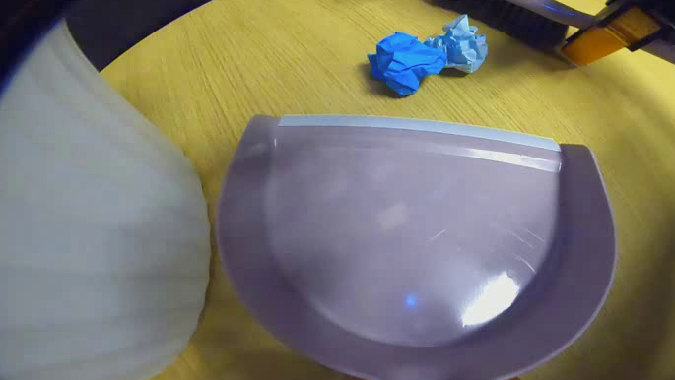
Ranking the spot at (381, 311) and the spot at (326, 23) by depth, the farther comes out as the spot at (326, 23).
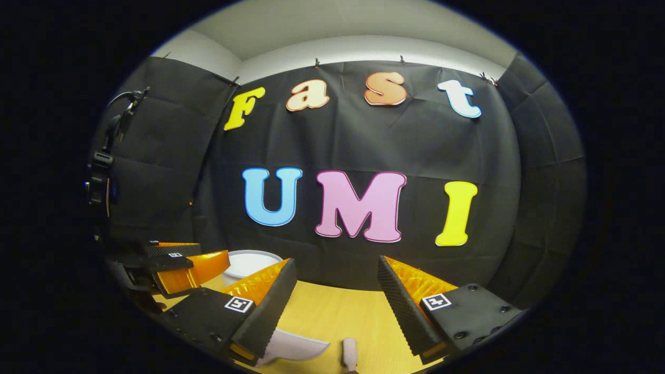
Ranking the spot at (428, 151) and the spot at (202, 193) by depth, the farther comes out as the spot at (202, 193).
